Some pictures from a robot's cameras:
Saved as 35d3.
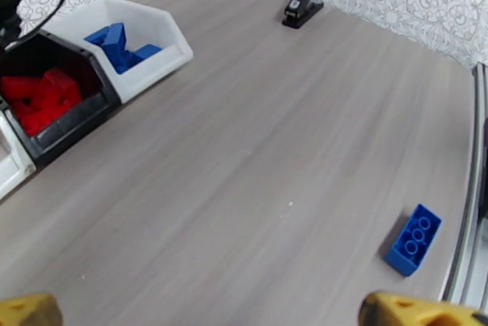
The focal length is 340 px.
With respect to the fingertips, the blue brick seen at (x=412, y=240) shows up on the right side of the frame.
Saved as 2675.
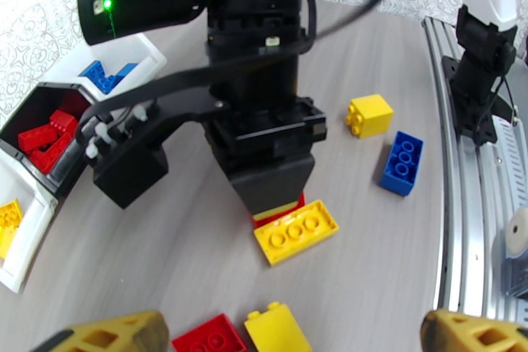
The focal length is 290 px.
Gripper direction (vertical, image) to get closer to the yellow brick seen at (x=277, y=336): down.
